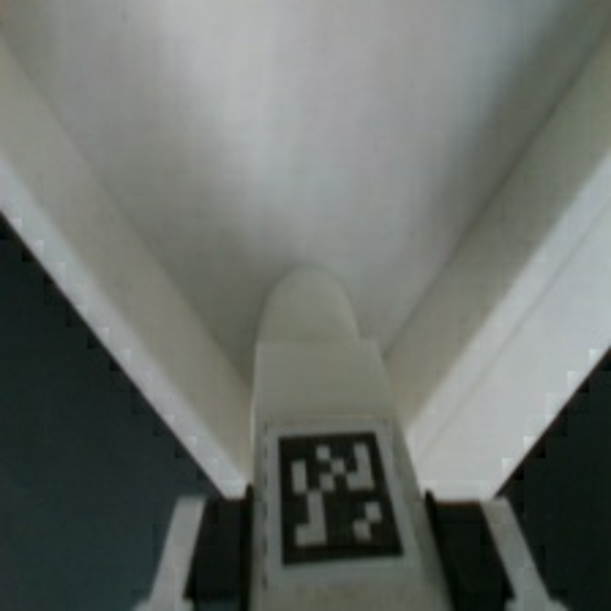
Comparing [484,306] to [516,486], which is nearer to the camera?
[484,306]

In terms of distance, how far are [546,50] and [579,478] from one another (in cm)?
9.2

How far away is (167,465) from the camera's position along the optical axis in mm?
151

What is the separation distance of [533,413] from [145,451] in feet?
0.400

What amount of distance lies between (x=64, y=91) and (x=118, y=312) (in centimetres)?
4.1

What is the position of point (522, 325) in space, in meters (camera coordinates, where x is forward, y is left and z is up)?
(0.109, -0.053, -0.004)

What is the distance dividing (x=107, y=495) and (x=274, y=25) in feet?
0.356

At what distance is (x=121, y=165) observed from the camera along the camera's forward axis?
12.3 centimetres

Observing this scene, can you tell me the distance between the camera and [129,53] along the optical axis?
0.380 feet

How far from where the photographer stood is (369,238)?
0.130 meters

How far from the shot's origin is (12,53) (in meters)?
0.115

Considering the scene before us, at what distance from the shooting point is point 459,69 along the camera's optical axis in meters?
0.120

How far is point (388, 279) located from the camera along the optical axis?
0.437 ft

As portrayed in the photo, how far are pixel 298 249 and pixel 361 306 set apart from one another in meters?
0.022

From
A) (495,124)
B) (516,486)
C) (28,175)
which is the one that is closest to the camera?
(28,175)

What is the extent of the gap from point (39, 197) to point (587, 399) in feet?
0.562

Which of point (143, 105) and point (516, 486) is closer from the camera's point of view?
point (143, 105)

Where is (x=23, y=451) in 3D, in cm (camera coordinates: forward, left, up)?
(14.8, 9.9, -2.9)

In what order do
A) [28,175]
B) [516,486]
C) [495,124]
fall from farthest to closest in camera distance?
[516,486] > [495,124] > [28,175]

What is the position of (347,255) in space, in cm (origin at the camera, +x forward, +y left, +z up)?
(13.1, -1.2, 0.8)

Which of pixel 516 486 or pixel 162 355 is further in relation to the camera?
pixel 516 486

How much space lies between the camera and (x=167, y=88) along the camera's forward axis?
0.118 metres

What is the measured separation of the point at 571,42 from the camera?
119 mm
